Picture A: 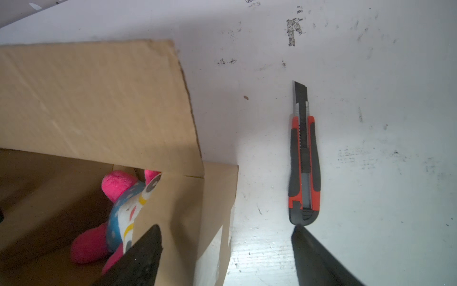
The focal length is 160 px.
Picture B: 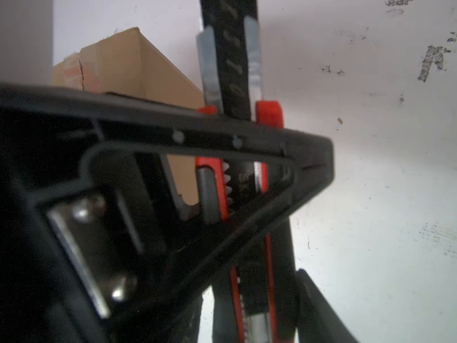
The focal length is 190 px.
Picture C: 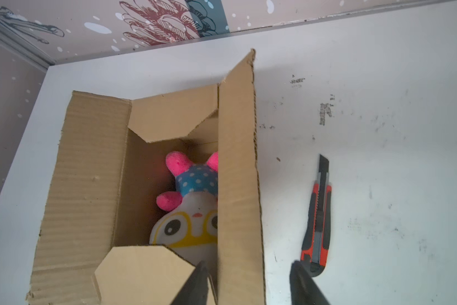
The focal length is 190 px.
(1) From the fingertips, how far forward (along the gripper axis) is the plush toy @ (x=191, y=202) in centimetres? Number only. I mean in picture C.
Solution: 15.0
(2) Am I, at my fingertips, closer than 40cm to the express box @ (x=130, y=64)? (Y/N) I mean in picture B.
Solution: Y.
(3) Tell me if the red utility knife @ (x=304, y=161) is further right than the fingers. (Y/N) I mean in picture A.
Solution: Y.
